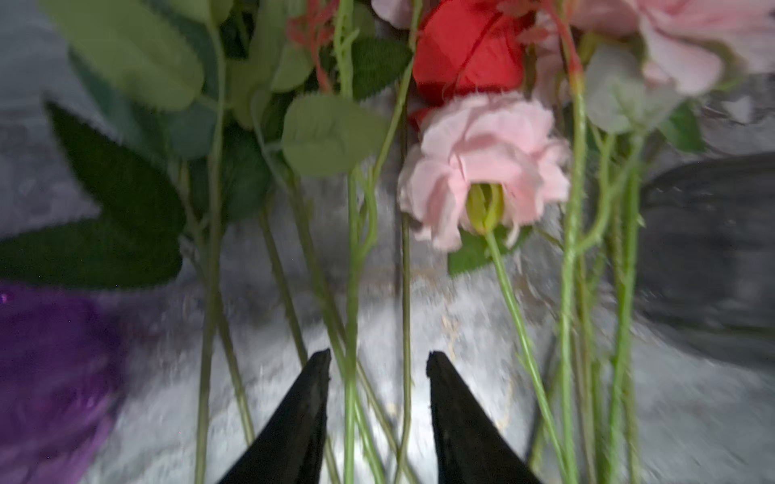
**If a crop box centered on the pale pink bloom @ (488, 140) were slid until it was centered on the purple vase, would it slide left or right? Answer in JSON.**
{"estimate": "left"}

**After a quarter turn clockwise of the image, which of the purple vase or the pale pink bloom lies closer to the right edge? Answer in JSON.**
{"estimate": "the pale pink bloom"}

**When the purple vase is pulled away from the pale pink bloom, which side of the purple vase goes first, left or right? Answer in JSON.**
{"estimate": "left"}

